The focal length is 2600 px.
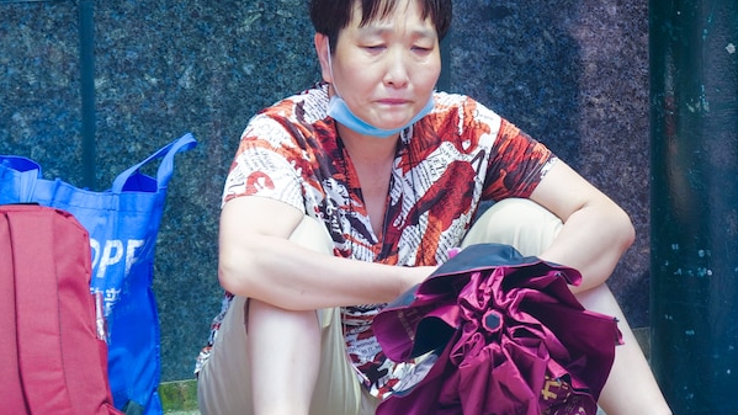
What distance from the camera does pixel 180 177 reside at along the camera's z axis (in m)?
7.06

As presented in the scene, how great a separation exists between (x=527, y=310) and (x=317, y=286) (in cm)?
62

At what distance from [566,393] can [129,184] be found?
89.8 inches

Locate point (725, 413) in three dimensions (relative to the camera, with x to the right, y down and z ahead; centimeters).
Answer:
(77, 44, 562)

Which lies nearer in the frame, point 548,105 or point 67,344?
point 67,344

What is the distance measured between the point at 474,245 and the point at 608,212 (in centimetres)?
87

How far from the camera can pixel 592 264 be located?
5.36m

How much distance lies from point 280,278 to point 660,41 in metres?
1.17

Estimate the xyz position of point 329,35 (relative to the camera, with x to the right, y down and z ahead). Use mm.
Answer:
(-86, -376, 5670)

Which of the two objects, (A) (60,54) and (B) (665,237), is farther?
(A) (60,54)

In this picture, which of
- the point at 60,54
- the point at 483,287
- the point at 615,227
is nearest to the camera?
the point at 483,287

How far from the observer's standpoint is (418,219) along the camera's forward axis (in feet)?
19.3

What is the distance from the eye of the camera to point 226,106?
7084 millimetres

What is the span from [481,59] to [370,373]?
1908 millimetres

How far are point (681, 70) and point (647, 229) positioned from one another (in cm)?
229

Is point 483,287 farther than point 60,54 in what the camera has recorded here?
No

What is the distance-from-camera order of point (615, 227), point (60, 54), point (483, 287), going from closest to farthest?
point (483, 287)
point (615, 227)
point (60, 54)

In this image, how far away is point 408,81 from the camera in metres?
5.50

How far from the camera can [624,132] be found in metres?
7.74

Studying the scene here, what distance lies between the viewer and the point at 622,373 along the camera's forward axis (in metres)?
5.28

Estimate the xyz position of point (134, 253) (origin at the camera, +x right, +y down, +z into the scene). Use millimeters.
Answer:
(-579, 113, 6436)

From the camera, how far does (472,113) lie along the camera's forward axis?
19.5 feet

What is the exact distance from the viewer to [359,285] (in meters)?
5.07
